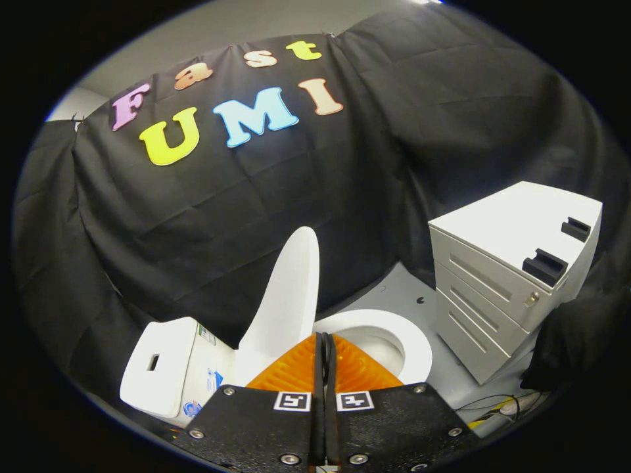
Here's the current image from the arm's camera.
[request] How far away from the viewer does the pale grey floor at (401, 289) sit?
[reply] about 43.3 in
[request] At what distance from the camera does the point at (377, 210) appear?
[reply] about 47.4 in
[request] Roughly how far is the pale grey floor at (401, 289) from the toilet bowl at (382, 345) in the actual scene?
[reply] about 28.3 in
[request] How far is the point at (415, 369) from me, looking through this camera?
[reply] about 12.1 in
[request] How far does the white drawer cabinet at (499, 276) lie from the point of view of this shot?
[reply] about 11.5 in
[request] Tell me how far into the scene the toilet bowl at (382, 345) sits, measured from the camera.
[reply] about 17.8 in
